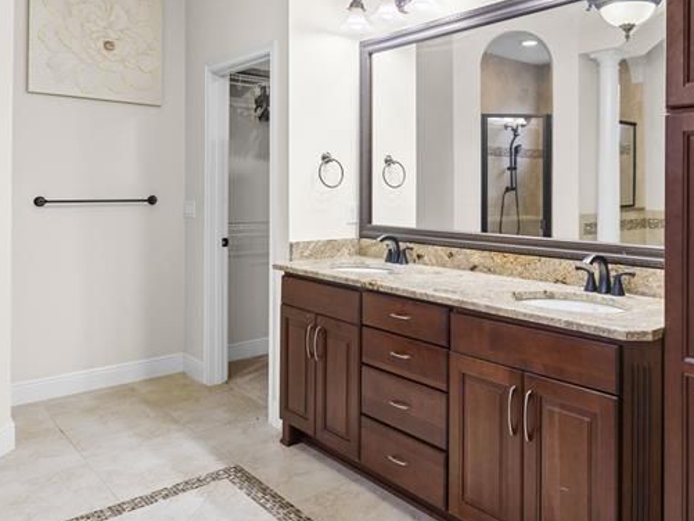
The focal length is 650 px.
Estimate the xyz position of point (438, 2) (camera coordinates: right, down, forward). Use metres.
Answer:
(0.45, -1.26, 3.01)

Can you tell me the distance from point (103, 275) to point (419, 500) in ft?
8.68

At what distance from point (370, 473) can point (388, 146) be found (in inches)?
62.8

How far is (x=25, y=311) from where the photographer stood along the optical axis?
4.17 meters

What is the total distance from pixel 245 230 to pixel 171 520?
245 cm

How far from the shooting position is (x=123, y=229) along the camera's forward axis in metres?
4.44

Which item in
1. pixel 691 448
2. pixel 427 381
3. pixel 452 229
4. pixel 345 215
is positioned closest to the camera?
pixel 691 448

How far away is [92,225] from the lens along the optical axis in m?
4.32

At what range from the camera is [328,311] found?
2.95 meters

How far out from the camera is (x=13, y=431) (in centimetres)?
351

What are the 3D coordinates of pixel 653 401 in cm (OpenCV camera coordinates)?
(85, 39, 174)

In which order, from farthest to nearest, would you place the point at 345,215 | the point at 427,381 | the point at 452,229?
the point at 345,215
the point at 452,229
the point at 427,381

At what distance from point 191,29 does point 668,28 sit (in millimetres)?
3522

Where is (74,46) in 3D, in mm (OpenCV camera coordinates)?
(-1608, -1303, 4072)

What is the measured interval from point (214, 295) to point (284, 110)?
1482 millimetres

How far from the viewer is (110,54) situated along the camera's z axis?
4.19 m

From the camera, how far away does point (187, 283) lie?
468 centimetres

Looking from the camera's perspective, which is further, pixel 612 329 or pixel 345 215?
pixel 345 215

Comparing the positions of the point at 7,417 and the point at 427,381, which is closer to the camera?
the point at 427,381

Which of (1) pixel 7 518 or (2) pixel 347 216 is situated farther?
(2) pixel 347 216

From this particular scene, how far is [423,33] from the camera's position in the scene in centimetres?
310

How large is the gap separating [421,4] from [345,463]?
84.5 inches

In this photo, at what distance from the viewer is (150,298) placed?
15.1 feet
